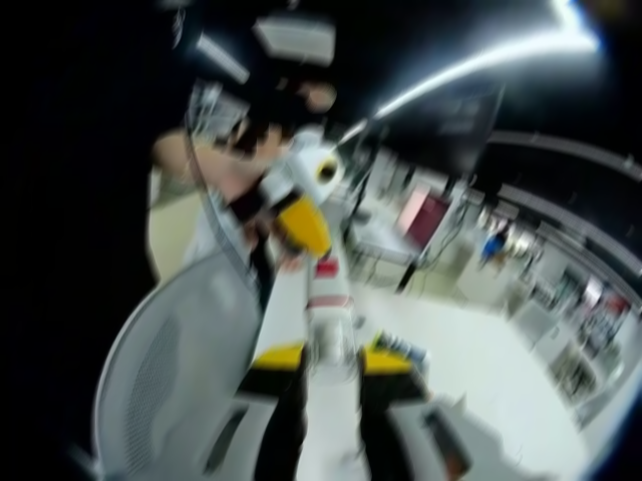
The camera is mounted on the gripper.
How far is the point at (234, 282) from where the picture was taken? Approximately 0.3 m.
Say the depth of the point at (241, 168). Approximately 0.2 m.
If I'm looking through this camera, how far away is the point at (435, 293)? That's 2.6 m.
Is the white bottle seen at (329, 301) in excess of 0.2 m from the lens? no
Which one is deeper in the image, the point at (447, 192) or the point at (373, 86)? Farther: the point at (373, 86)
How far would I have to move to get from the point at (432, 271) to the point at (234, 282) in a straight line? About 3.7 m apart.
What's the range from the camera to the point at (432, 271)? About 3.4 m.
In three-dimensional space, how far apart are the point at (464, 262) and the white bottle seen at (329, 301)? approx 3.9 m
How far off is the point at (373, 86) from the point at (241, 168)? My estimate is 3.8 m.
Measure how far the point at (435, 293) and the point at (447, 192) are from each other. I'd say 2.3 m.
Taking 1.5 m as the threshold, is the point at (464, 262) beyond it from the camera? yes
